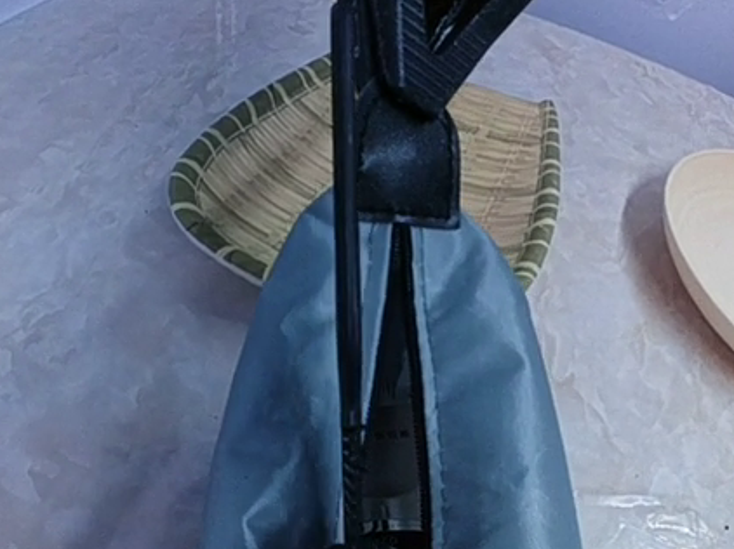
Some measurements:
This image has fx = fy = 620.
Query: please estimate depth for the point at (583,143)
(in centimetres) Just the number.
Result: 38.2
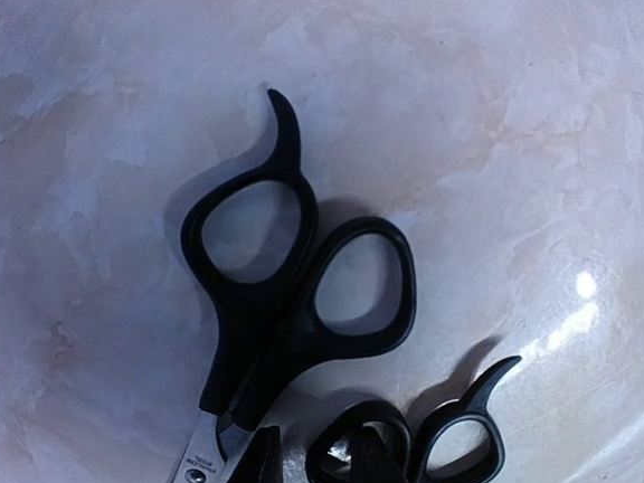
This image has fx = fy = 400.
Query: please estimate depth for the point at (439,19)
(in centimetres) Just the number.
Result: 8.0
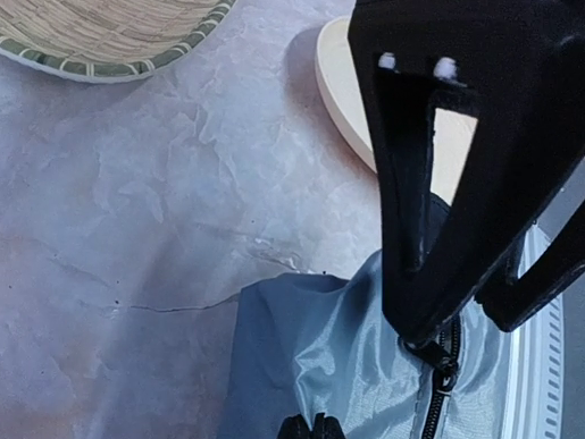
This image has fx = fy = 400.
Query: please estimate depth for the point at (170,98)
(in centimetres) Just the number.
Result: 22.1
